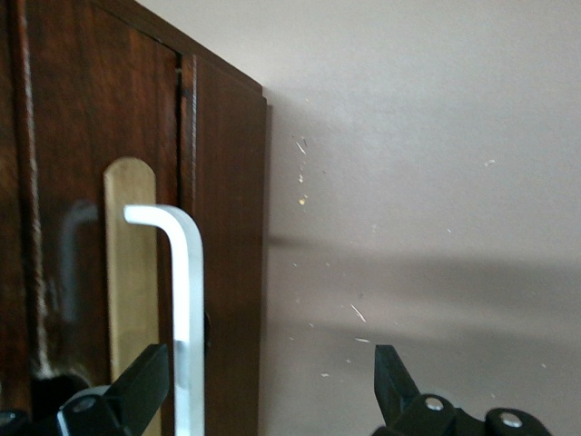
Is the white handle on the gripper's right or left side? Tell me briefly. Easy: left.
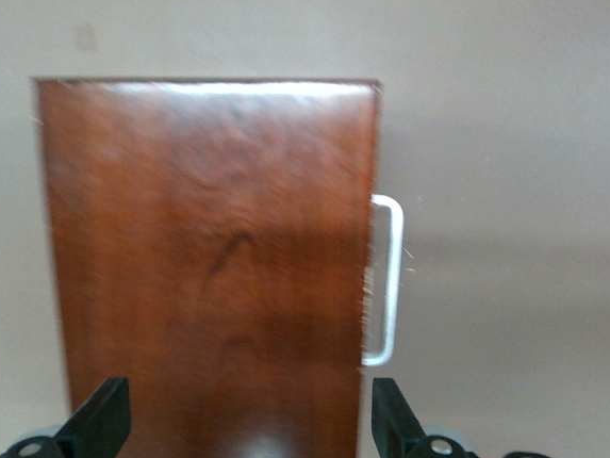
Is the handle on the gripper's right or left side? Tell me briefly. Easy: right.
